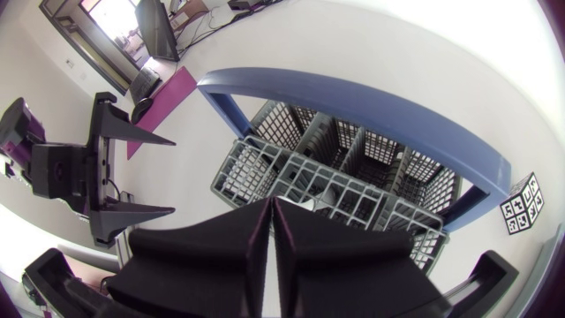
The distance from the camera to point [169, 41] minus the distance to point [204, 171] comes out to 287mm.
Looking through the camera, point [122, 234] is about 340mm away.
The camera is separated from point [255, 133] by 221mm.
Point [335, 60] is at a depth of 398mm.
The distance separating point [255, 133] and point [122, 234] is roughly 419mm.
The range from the camera to point [192, 193] is 365mm.
The distance from the camera to point [244, 56] is 541mm.
